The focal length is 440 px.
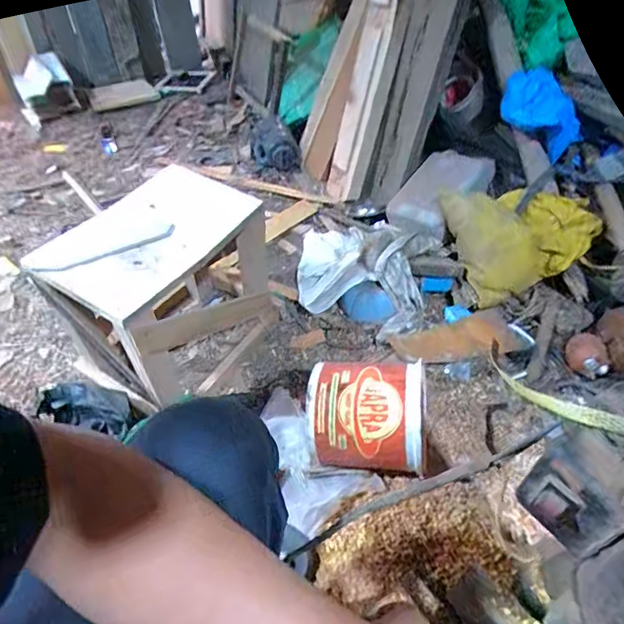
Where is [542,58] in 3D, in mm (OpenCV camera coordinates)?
(624, -686, 1182)

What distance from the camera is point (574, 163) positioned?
3.640ft

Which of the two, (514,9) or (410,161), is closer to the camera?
(514,9)

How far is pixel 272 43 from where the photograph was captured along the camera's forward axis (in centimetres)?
214.0

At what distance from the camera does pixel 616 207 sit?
106.3 cm

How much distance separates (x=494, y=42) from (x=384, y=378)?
105.3 cm

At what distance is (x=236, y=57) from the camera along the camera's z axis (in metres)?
2.481

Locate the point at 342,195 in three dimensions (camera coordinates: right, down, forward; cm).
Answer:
(10.5, -40.2, 151.5)

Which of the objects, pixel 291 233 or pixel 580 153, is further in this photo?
pixel 291 233

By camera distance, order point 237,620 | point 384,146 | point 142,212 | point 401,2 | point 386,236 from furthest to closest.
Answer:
1. point 384,146
2. point 401,2
3. point 386,236
4. point 142,212
5. point 237,620

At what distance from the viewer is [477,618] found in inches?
18.20

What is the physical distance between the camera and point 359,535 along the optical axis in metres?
0.638

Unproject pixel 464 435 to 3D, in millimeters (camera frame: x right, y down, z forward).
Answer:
(295, 238, 853)

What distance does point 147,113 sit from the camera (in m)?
2.294

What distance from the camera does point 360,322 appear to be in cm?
110.7

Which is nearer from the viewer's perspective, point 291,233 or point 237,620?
point 237,620

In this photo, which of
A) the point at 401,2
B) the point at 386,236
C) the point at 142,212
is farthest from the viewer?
the point at 401,2

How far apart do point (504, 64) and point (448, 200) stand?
43.0cm

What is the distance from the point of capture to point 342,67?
5.261 ft

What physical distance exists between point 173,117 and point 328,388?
2.289 metres

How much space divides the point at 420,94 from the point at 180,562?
54.91 inches

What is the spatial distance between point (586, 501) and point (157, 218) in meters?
0.794

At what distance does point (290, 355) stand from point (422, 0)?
3.464ft
